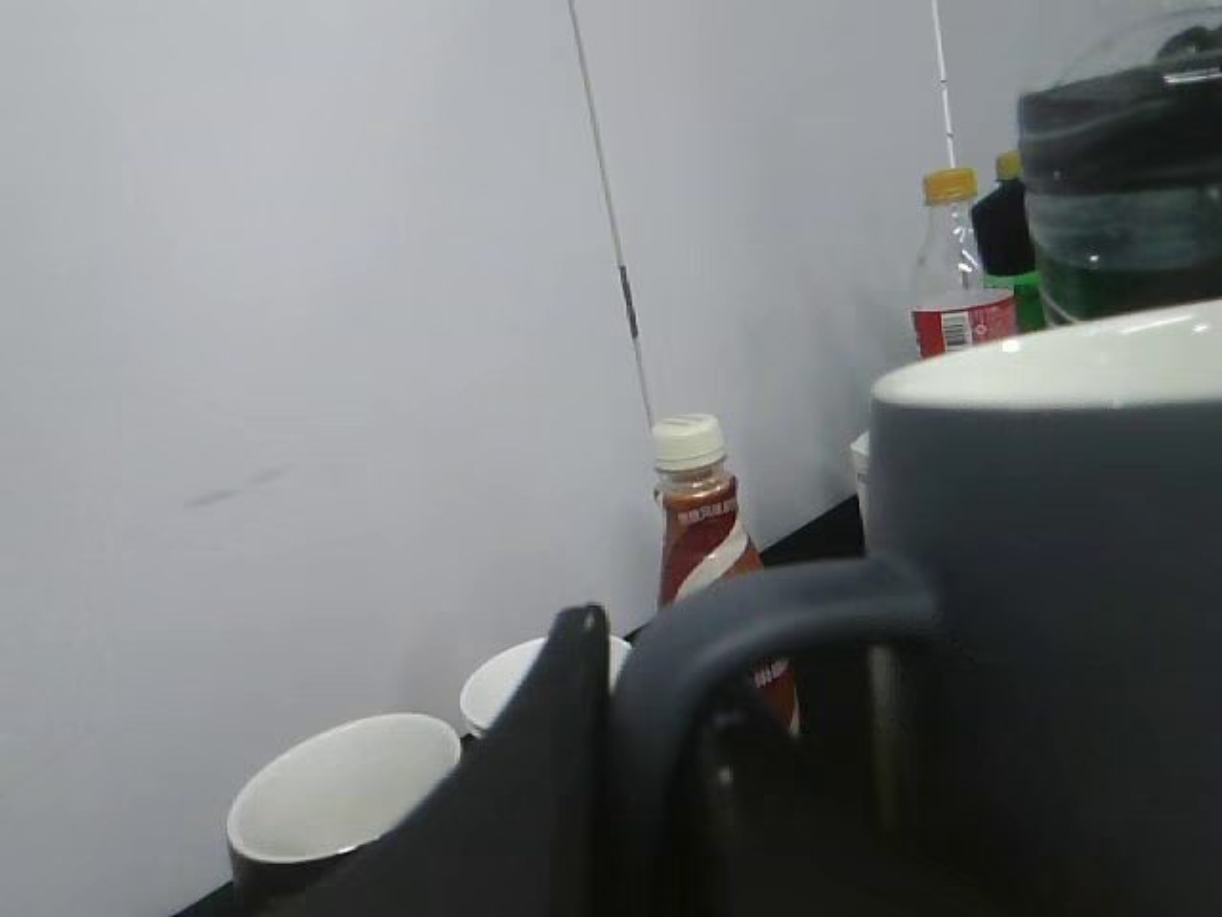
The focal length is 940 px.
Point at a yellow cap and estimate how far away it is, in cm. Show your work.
Pixel: (951, 186)
Opposite edges: (925, 186), (976, 186)
Apparent size = 976 - 925 = 51 px
True size ≈ 3.2 cm
Depth = focal length * true size / apparent size = 940 * 3.2 / 51 = 59.0 cm
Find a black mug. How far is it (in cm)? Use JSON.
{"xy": [340, 788], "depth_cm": 36.2}
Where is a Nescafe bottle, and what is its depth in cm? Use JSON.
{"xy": [707, 549], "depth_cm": 40.1}
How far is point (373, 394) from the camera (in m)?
0.48
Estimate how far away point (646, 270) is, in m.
0.60
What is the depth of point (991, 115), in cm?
85.9
